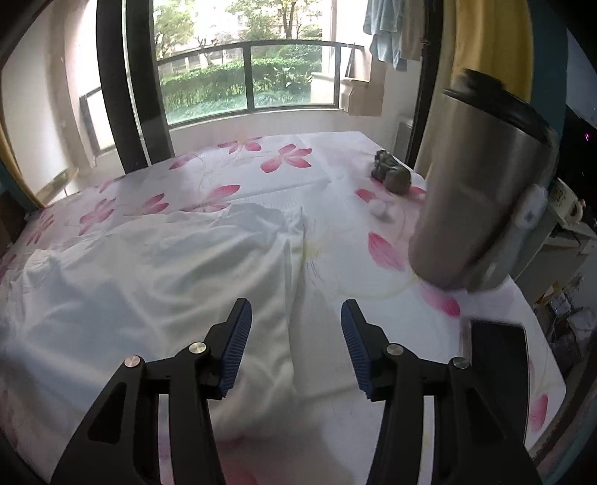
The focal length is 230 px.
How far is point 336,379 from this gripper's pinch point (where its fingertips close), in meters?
0.055

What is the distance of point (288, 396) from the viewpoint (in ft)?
0.414

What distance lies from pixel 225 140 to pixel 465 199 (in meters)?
1.860

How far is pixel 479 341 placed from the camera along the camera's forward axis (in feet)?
0.416

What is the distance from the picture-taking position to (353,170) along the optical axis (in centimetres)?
32.5

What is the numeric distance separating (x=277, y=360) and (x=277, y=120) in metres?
1.851

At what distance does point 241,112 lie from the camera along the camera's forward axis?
5.213ft

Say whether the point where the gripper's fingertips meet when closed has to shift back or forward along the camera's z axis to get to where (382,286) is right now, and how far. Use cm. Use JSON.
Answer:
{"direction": "forward", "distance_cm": 5.4}

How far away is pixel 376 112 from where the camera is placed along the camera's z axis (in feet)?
5.412

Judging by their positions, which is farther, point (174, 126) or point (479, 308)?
point (174, 126)

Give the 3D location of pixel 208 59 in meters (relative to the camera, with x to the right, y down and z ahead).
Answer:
(-0.683, -1.423, 1.201)

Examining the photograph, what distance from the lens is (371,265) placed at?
0.199 meters

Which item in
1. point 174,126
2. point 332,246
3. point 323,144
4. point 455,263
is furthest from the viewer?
point 174,126

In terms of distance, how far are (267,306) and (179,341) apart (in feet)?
0.246

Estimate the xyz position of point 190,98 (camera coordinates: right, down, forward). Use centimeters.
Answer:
(-85.5, -119.0, 140.1)

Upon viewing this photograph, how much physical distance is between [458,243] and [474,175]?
0.055 m

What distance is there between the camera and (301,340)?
154 mm

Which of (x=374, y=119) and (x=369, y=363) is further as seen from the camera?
(x=374, y=119)

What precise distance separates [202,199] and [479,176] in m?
0.309

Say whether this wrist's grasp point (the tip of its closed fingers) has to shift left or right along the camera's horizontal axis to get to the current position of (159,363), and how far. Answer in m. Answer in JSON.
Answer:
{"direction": "left", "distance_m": 0.054}

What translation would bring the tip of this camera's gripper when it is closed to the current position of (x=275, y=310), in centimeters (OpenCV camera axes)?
(-1.8, 1.1, 4.1)

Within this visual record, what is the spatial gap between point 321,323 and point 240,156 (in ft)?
1.122

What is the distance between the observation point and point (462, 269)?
148 mm

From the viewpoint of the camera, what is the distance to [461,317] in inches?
6.02

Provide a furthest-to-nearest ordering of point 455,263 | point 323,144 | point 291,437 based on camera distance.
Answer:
point 323,144 → point 455,263 → point 291,437

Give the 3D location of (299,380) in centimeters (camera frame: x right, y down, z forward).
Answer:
(0.0, 8.6, 13.4)

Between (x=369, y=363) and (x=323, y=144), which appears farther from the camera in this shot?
(x=323, y=144)
